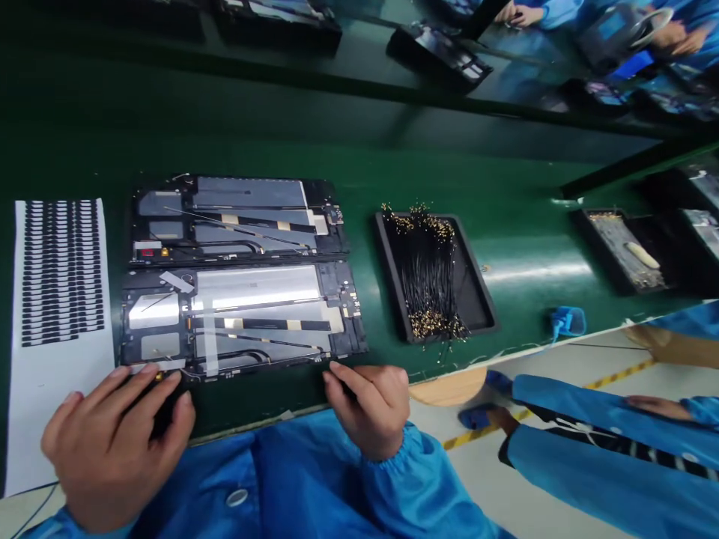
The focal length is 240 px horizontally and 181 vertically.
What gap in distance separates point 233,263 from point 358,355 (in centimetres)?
20.0

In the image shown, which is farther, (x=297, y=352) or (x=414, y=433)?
(x=414, y=433)

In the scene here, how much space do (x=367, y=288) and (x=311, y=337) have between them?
11.7cm

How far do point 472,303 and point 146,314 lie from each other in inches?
16.36

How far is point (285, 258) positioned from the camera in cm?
27.2

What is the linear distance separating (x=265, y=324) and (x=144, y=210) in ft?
0.696

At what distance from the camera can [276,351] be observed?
0.779 feet

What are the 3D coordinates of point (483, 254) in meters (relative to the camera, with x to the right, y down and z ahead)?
(0.209, -0.034, 0.456)

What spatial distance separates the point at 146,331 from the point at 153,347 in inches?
0.86

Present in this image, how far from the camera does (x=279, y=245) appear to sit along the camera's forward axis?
0.900ft

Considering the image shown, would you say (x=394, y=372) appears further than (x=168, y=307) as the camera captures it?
Yes

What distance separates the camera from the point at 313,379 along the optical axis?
0.253 m

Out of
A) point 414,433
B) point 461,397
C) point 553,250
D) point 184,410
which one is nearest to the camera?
point 184,410

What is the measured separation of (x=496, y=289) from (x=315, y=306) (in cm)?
31.2

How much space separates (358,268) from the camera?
0.338 meters

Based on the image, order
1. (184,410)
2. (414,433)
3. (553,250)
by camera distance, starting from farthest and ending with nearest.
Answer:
(553,250) > (414,433) > (184,410)

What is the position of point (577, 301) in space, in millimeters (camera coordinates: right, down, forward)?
(388, 77, 506)

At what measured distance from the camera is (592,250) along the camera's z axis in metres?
0.594

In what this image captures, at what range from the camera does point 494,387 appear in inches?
51.69

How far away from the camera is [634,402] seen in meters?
0.874

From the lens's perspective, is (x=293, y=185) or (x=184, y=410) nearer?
(x=184, y=410)

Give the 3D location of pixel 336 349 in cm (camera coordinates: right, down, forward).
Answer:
(-2.8, 12.0, 26.4)

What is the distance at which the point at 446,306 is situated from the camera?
35.8 centimetres
